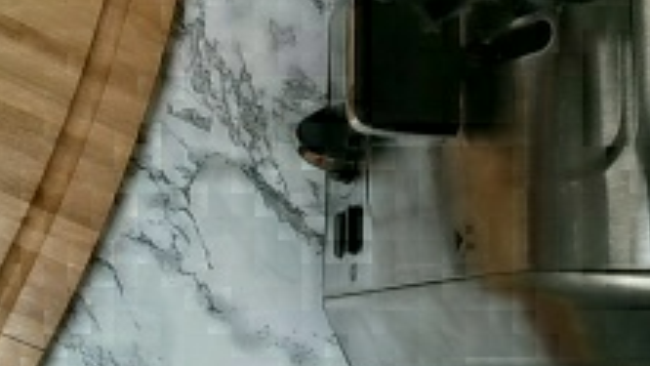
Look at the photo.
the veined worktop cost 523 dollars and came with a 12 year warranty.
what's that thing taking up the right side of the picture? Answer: it's a shiny metal appliance with some black parts.
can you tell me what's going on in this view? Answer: it's a close view of a white counter with dark marble-like veins. the curved edge of a wooden board is on the left, and a shiny metal appliance with a black knob and dark buttons is on the right. the picture is fairly blurry.
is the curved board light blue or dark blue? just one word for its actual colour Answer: brown
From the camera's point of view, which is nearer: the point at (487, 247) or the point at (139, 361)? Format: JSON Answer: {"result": "point at (487, 247)"}
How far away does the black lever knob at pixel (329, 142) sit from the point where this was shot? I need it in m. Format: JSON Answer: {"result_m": 0.298}
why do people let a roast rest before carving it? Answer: so it keeps its juices
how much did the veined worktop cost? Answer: the veined worktop cost 523 dollars.
